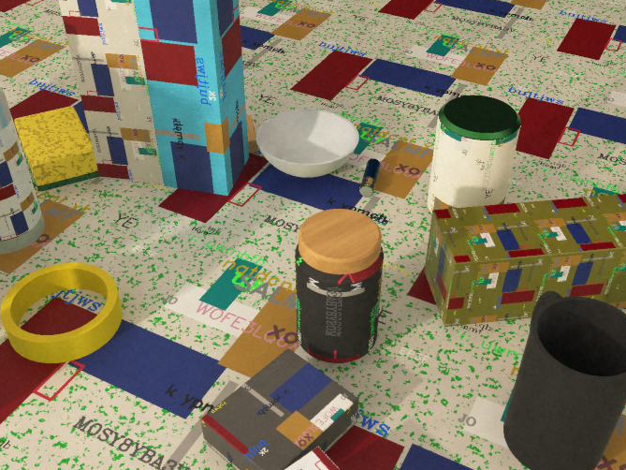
### How far into the scene is the surface at <523, 7>, counting from the camera? Answer in inches. Round it. Tell me briefly.
Maybe 44 inches.

### the sponge located at <56, 148> further than 50 inches from cam
nope

### Need to know the nearer one: the surface at <318, 170> or the jar located at <338, 285>. Tell me briefly.
Pretty sure it's the jar located at <338, 285>.

### How far would I have to move to get from the sponge located at <56, 148> to the box located at <560, 255> in a straight line? Answer in inches. Round it. Tell me briefly.
20 inches or so.

### The surface at <123, 101> and the surface at <32, 35>: which one is nearer to the camera? Tell me briefly.
Should be the surface at <123, 101>.

### In the actual world, the surface at <123, 101> is how far from the jar located at <338, 285>? Answer in inches. Round it. Tell me briefly.
About 12 inches.

### How far is the box located at <560, 255> from me, looking through this camera? Answer in inches. Round it. Tell me briefly.
Close to 22 inches.

### Verify: the surface at <134, 124> has smaller depth from the camera than the surface at <16, 109>.
yep

